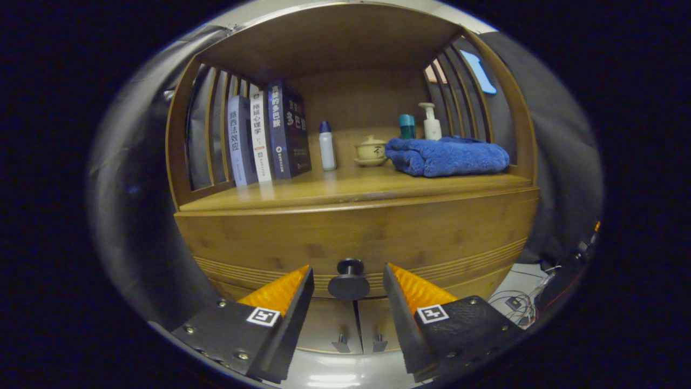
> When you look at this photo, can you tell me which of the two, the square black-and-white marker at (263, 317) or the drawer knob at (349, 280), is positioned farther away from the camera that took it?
drawer knob
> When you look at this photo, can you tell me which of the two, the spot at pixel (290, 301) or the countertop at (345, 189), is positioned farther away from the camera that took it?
countertop at (345, 189)
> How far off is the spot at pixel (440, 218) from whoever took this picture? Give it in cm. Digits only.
15.7
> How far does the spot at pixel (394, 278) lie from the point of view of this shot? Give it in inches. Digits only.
4.5
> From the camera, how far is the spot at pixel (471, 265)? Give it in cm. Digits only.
17.6
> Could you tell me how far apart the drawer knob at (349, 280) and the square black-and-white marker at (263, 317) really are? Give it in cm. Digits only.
9.5
